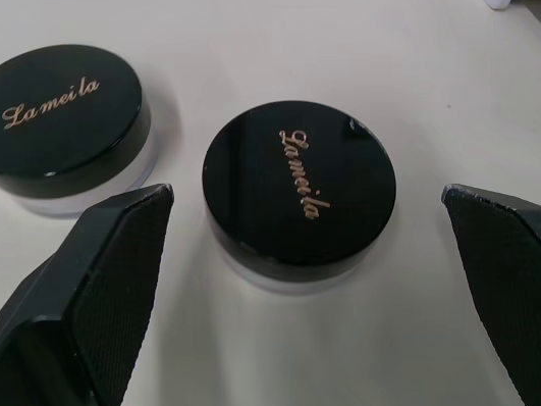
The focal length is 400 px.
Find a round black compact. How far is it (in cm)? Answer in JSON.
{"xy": [298, 178], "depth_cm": 10.2}
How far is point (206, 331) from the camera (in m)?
0.107
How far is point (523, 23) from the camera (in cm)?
18.9
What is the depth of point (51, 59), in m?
0.126
